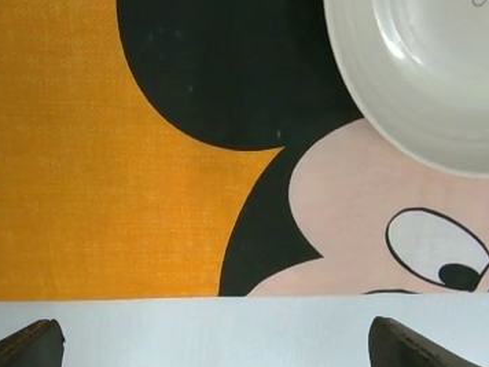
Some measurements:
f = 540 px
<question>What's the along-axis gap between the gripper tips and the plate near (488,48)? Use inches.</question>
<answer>Roughly 6.7 in.</answer>
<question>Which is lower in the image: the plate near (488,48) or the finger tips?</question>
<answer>The finger tips.</answer>
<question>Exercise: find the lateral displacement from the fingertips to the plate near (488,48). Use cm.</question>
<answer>Right: 13.6 cm.</answer>
